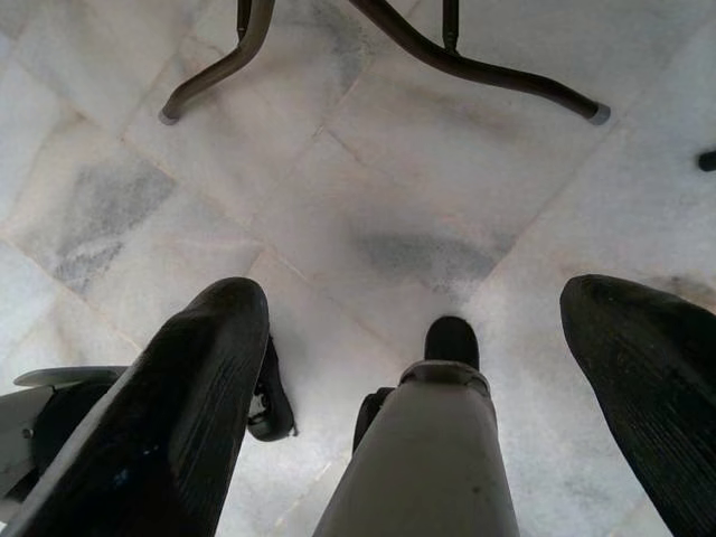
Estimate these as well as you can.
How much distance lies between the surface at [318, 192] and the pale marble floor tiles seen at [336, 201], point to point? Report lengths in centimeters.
3.1 cm
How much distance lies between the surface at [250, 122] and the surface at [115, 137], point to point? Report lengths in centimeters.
24.0 cm
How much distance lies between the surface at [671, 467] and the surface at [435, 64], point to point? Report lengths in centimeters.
48.7 cm
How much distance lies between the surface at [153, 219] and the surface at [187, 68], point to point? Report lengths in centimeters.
25.1 cm
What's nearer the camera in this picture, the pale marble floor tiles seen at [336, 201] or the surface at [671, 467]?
the surface at [671, 467]
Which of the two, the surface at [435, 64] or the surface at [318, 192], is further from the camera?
the surface at [318, 192]
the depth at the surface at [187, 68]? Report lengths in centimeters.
72.3 cm
